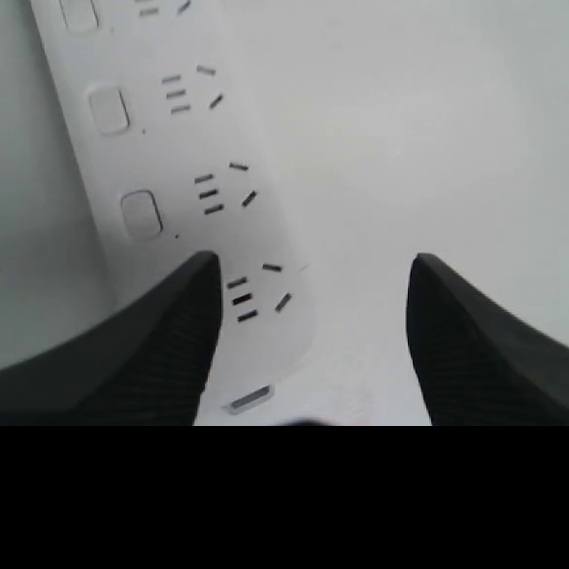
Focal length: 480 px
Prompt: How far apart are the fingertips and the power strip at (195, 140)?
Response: 9.6 cm

